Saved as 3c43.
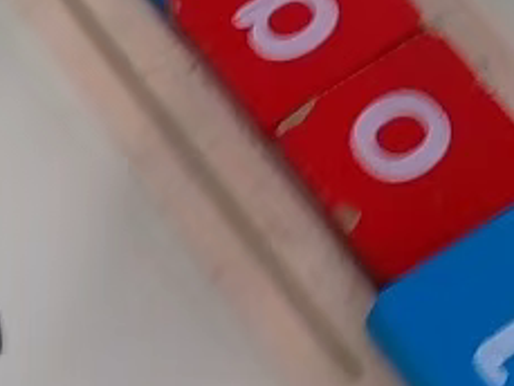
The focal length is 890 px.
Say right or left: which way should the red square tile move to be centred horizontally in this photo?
Left.
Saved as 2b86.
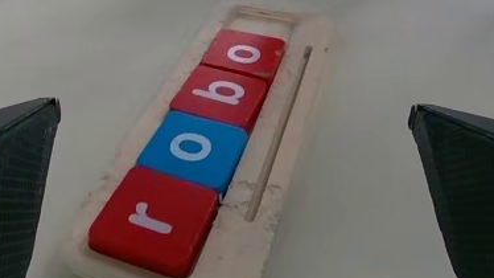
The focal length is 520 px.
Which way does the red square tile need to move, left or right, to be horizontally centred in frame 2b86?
Right.
